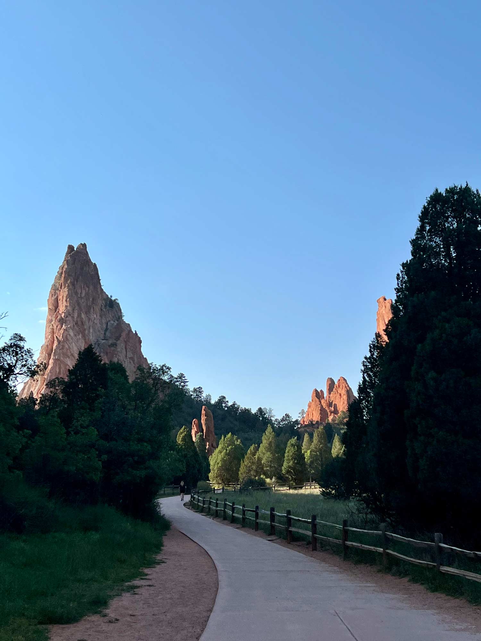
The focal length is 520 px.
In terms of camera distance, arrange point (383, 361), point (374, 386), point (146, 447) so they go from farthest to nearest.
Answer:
1. point (146, 447)
2. point (374, 386)
3. point (383, 361)

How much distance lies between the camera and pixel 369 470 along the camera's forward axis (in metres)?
13.3

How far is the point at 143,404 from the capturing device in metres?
27.4

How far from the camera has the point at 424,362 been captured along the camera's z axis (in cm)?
1165

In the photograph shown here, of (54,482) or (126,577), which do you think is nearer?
(126,577)

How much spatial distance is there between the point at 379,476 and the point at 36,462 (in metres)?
11.4

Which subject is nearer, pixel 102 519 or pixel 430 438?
pixel 430 438

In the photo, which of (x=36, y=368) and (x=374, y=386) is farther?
(x=36, y=368)

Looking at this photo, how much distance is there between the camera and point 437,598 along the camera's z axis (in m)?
8.55

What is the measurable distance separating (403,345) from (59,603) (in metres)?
9.37

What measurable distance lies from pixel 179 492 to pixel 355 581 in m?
65.2

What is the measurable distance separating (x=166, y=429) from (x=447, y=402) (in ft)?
64.9

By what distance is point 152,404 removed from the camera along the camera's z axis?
3738cm

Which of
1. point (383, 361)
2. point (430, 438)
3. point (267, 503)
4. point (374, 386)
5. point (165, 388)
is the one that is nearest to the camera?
point (430, 438)

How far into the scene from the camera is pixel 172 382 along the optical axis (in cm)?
4022

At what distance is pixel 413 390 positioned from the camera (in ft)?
39.1

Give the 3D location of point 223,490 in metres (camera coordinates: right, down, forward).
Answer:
(-1.83, 18.81, 57.84)

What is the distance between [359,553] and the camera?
43.9 feet

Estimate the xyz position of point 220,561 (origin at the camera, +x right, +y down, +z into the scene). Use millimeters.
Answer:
(-543, 6414, 13945)

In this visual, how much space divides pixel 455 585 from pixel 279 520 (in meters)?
13.4

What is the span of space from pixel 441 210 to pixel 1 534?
1340cm

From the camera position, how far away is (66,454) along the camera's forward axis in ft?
59.2

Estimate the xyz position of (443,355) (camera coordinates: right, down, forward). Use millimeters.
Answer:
(4396, 752, 11305)
